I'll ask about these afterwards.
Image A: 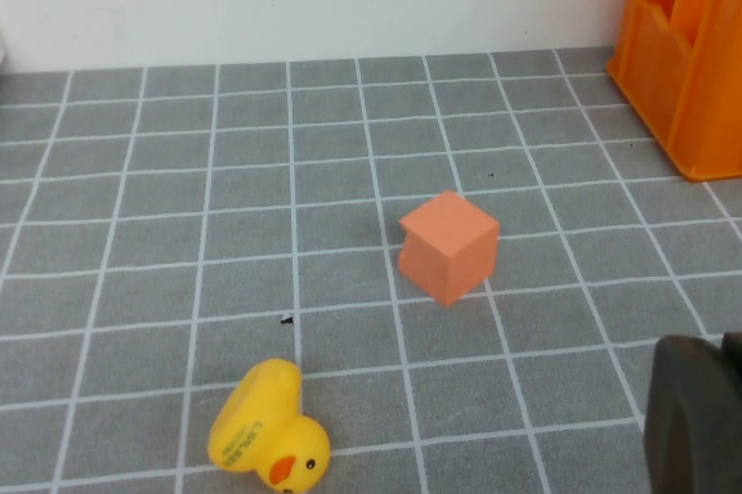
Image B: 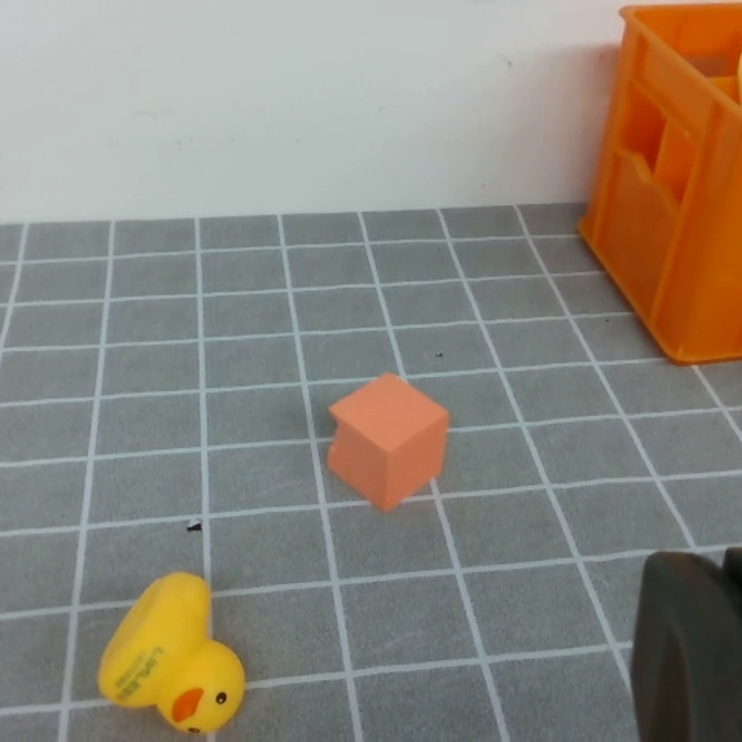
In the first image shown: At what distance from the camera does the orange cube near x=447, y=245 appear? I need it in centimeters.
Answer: 36.9 cm.
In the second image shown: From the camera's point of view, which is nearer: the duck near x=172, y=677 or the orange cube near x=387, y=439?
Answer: The duck.
